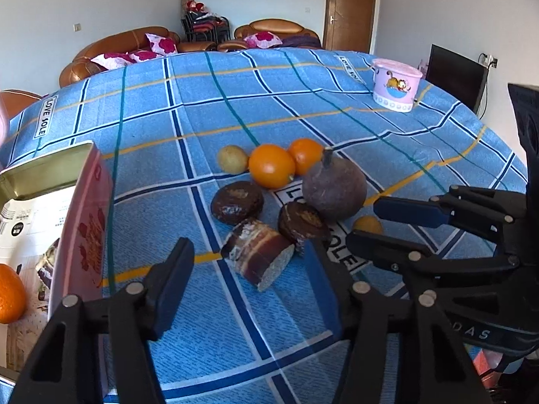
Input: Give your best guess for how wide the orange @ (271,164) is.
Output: 3.9 cm
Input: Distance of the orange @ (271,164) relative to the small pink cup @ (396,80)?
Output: 32.9 cm
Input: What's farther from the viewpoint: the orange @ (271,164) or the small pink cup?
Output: The small pink cup
